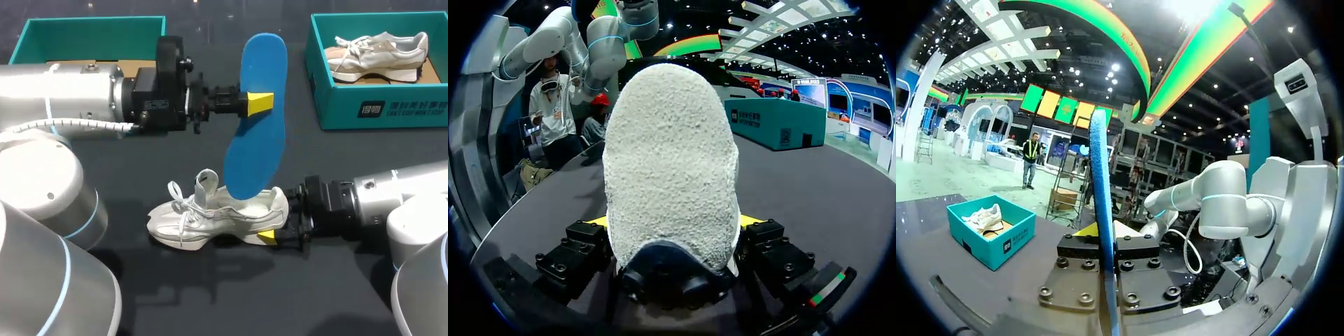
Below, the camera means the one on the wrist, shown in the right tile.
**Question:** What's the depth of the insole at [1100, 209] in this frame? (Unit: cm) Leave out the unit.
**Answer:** 7.9

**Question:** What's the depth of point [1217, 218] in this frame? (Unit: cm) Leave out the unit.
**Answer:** 24.6

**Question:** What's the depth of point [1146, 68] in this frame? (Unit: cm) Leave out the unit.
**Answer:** 396.9

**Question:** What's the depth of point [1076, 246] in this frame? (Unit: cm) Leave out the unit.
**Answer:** 7.4

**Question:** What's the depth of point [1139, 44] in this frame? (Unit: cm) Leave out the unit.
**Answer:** 327.6

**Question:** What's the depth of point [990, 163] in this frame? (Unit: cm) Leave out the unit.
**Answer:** 394.0

